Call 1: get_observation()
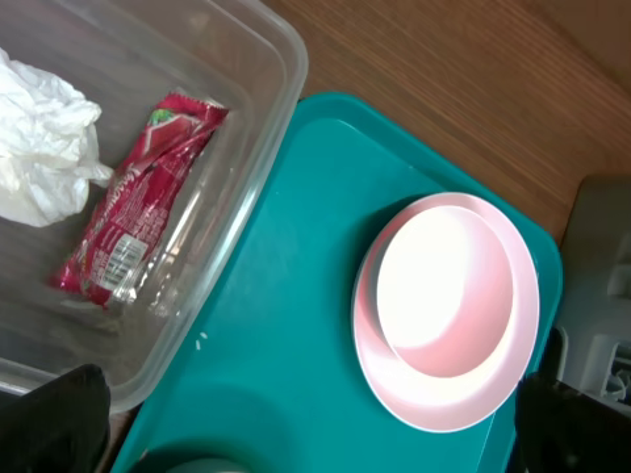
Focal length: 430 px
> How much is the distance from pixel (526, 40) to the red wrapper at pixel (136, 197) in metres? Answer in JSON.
{"estimate_m": 0.387}
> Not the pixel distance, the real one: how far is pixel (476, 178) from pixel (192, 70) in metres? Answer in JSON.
{"estimate_m": 0.252}
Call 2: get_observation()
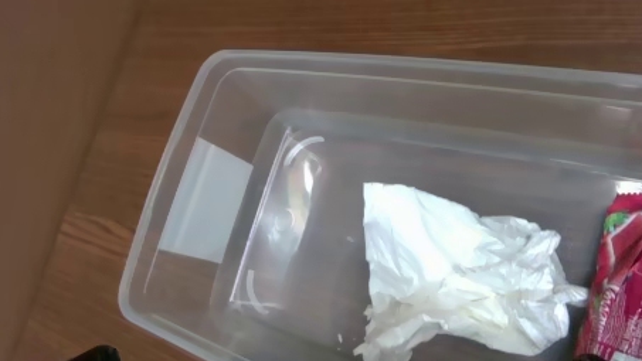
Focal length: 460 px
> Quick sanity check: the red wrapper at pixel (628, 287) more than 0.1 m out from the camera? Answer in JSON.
{"estimate": true}
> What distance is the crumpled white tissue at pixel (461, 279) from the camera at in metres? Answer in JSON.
{"estimate_m": 0.264}
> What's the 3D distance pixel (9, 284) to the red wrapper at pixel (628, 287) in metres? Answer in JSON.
{"estimate_m": 0.550}
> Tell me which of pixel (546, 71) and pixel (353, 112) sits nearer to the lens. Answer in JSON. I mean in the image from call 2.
{"estimate": "pixel (546, 71)"}
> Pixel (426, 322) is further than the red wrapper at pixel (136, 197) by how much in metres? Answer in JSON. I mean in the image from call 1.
{"estimate_m": 0.099}
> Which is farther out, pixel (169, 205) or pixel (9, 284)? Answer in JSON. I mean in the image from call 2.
{"estimate": "pixel (9, 284)"}
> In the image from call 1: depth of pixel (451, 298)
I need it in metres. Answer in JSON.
{"estimate_m": 0.352}
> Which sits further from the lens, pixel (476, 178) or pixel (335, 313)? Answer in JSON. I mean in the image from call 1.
{"estimate": "pixel (476, 178)"}
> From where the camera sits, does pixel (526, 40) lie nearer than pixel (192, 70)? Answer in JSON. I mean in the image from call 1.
{"estimate": false}
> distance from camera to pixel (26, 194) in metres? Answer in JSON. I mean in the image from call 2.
{"estimate_m": 0.489}
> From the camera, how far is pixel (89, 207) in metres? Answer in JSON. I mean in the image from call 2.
{"estimate_m": 0.503}
